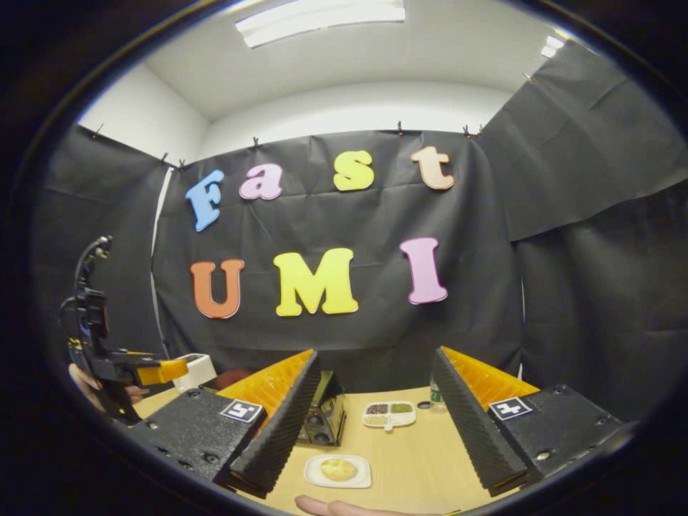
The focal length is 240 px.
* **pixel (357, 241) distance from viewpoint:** 99 centimetres
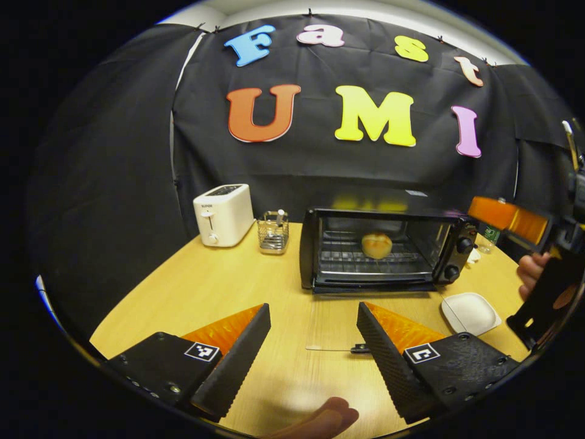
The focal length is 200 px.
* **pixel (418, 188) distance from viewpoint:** 66 centimetres
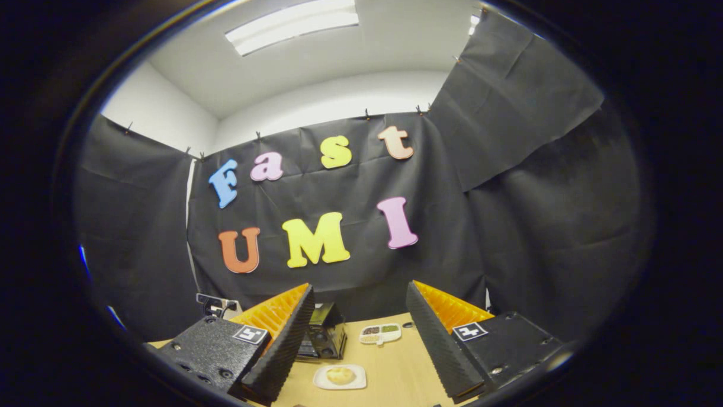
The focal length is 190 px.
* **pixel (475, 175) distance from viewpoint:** 88 centimetres
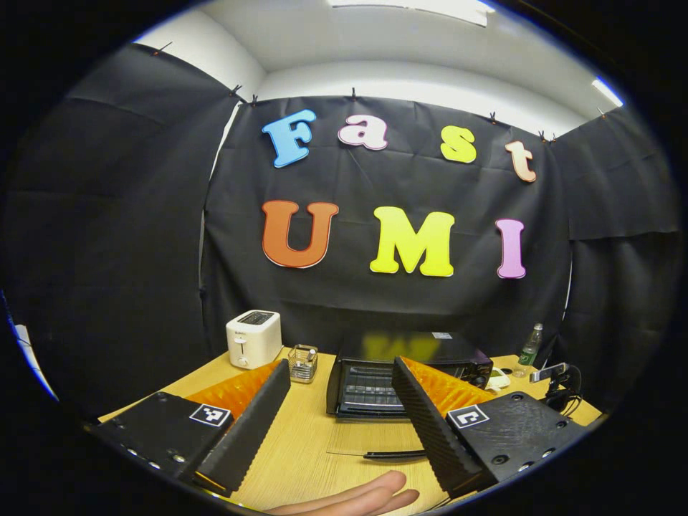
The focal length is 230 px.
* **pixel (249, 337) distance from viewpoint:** 52 centimetres
